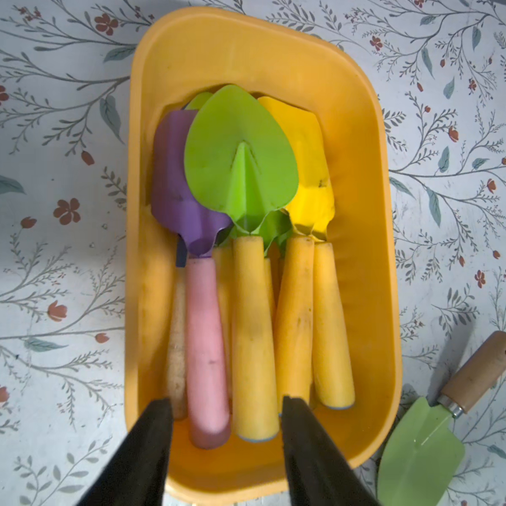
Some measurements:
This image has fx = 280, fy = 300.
If the end effector travels 9.2 cm straight along where it's pointed, does it stop short of the green shovel at (238, 151)? Return a boolean.
true
What is the lateral distance, with direction, from the gripper tips to the yellow shovel at (304, 151)? (Unit: centimetres) Reply in plain English.
Close to 5.7 cm to the right.
How far must the arm move sideways so the gripper is aligned with the purple shovel at (176, 182)? (Unit: centimetres) Reply in plain English.
Should be 2.7 cm to the left.
is the box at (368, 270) left of the jaws
Return a boolean.
false
Does the green shovel at (238, 151) appear on the right-hand side relative to the gripper? Return a boolean.
true
Relative to the claw's center line in the wrist camera, how far up or down is the green shovel at (238, 151)? (Unit: centimetres) Reply in plain English.
Shift 6.1 cm up to line up.
